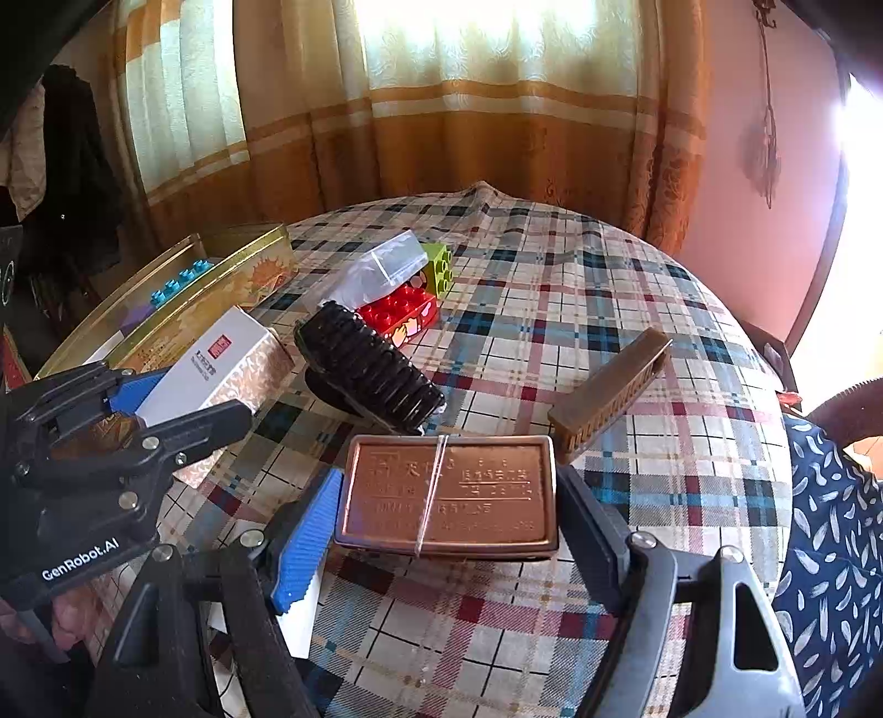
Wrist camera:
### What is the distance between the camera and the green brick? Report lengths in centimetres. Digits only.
23

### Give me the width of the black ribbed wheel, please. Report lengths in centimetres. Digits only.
3

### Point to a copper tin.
447,491

